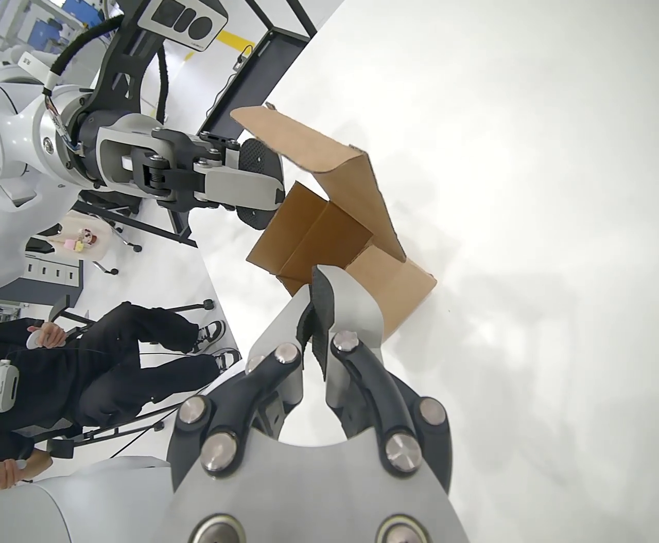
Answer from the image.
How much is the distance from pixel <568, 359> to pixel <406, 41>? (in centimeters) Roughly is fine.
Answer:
38 cm
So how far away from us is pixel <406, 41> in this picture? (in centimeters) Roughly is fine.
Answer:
30 cm
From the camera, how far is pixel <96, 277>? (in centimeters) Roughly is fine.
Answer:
200 cm
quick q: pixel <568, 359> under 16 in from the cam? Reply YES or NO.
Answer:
YES
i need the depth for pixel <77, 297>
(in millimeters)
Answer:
2084 mm
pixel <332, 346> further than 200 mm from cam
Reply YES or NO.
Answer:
NO
